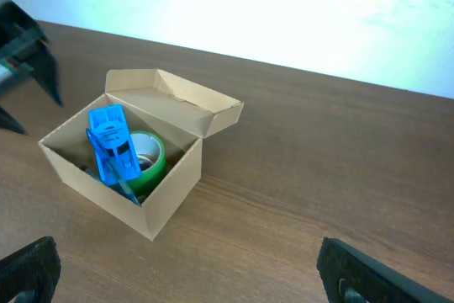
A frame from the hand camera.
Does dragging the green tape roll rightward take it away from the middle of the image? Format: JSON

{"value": "no"}

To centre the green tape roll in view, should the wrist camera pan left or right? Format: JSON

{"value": "left"}

